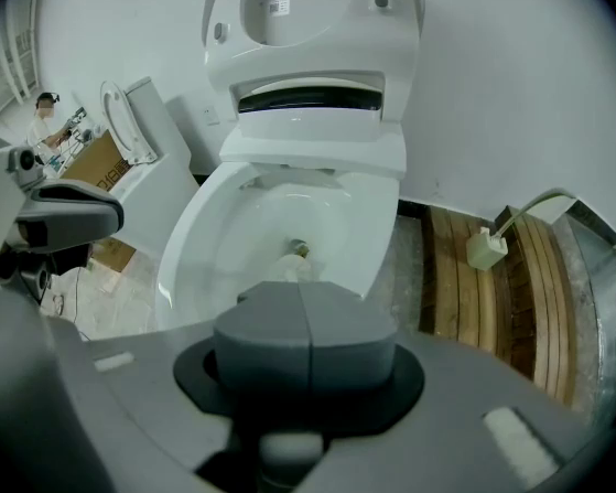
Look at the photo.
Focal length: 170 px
Along the camera's viewing axis, the toilet bowl at 193,240 is eleven inches out.
Of the point at 179,188 and the point at 354,272, the more remote from the camera is the point at 179,188.
The distance from the camera to the point at 173,222 exceeds that to the point at 342,199 by thirteen inches.
The distance from the camera to the point at 289,217 comes out to eighteen inches.
The direct distance between the point at 337,194 and the toilet bowl at 193,240 works out to thirteen inches.
The point at 337,194 has a depth from the camera of fourteen inches.
Along the camera's viewing axis, the point at 381,214 is nine inches out.
